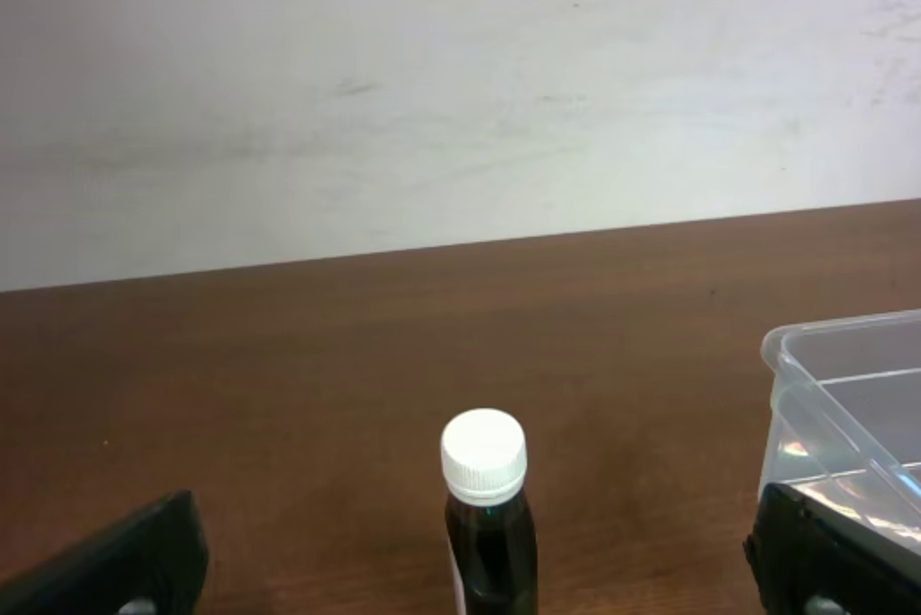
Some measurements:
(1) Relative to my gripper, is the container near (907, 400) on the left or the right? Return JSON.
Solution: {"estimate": "right"}
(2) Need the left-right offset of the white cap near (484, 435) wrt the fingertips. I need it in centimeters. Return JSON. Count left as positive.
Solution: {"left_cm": -0.1}
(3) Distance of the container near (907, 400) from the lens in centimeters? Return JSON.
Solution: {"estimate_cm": 29.9}
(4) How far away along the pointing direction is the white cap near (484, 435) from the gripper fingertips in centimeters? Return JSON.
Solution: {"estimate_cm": 9.1}
